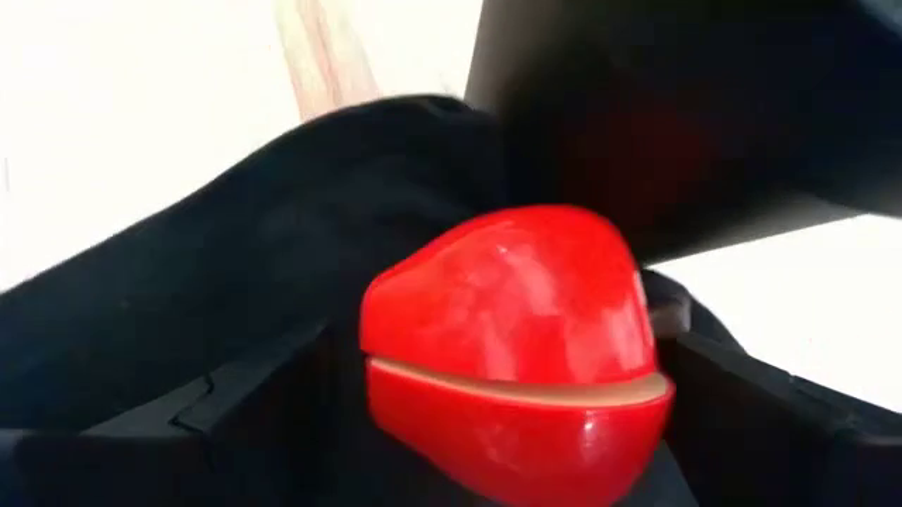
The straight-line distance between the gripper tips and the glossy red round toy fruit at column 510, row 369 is 32 mm.
